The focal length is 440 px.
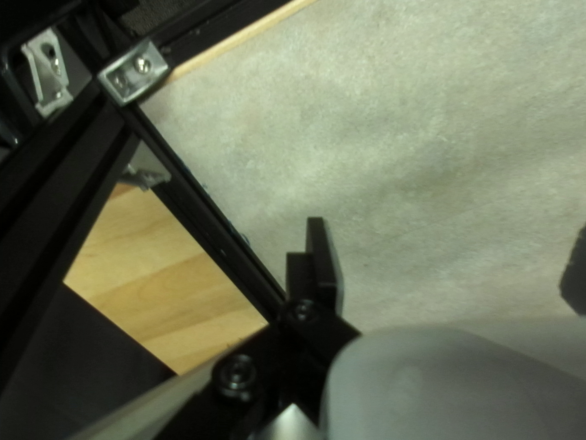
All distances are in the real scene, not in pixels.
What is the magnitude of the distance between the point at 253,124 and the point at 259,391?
19.2 centimetres

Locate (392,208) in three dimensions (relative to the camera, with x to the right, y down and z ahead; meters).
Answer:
(0.068, -0.008, 0.304)

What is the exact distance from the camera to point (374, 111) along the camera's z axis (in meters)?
0.257

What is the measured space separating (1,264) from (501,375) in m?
0.145

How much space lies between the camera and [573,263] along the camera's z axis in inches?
6.07

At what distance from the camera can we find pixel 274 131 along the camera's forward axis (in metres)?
0.264

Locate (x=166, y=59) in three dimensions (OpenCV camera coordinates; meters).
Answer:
(-0.069, -0.088, 0.235)

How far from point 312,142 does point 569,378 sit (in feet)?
0.697

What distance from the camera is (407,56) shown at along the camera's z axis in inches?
9.35

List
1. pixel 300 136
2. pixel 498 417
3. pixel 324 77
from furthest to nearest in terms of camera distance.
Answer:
pixel 300 136, pixel 324 77, pixel 498 417

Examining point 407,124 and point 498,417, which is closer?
point 498,417

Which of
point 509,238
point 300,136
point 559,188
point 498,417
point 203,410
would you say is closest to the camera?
point 498,417

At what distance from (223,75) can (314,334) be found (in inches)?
7.16

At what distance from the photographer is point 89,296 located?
0.358 m

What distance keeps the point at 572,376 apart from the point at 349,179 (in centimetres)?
22.1

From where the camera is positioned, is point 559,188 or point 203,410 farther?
point 559,188

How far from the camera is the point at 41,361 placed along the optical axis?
0.516 metres

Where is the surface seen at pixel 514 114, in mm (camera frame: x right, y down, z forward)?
(129, -61, 261)

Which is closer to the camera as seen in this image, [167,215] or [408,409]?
[408,409]

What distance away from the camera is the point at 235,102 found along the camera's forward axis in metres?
0.251

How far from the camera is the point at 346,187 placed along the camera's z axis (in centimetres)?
29.1

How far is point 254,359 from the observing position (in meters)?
0.099

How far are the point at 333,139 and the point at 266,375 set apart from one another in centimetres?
19.4
